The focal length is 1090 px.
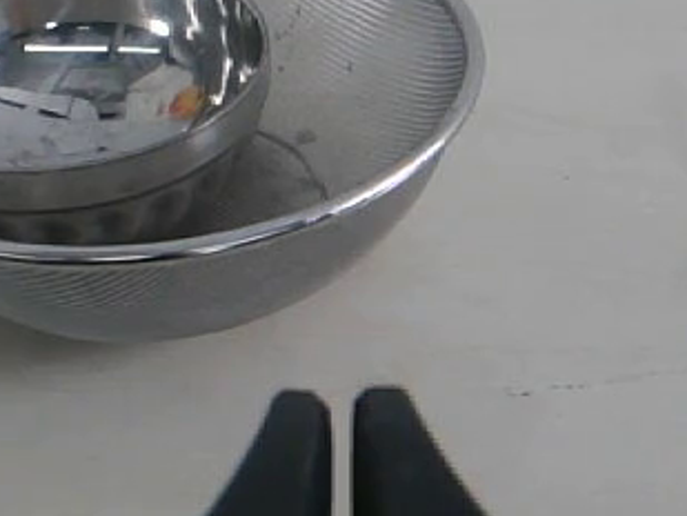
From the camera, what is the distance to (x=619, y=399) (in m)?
0.35

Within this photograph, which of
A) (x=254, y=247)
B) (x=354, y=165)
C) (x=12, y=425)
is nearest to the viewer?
(x=254, y=247)

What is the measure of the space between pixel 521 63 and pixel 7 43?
0.23m

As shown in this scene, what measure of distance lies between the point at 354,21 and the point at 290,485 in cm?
34.9

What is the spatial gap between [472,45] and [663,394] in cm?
12.7

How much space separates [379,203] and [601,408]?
3.86 inches

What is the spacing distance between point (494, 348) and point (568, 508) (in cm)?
6.4

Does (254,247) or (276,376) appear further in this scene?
(276,376)

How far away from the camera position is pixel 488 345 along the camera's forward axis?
1.195 ft

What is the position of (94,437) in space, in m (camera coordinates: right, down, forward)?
(-0.075, 0.054, 0.337)

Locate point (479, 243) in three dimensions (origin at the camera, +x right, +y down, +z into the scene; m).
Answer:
(0.050, -0.005, 0.405)

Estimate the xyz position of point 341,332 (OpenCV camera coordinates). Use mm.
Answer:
(-1, 25, 369)

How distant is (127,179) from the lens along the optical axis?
332 mm

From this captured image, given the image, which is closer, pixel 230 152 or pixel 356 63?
pixel 230 152

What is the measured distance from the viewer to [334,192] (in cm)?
41.5

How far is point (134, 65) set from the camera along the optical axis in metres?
0.40

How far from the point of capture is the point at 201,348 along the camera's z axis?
1.195 ft

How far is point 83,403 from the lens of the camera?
1.140 ft

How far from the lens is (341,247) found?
319mm

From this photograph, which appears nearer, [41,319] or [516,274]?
[41,319]

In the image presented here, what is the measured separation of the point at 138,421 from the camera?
1.119 ft

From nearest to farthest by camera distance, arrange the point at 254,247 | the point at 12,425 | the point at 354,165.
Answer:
the point at 254,247
the point at 12,425
the point at 354,165

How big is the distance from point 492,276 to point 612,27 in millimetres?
195
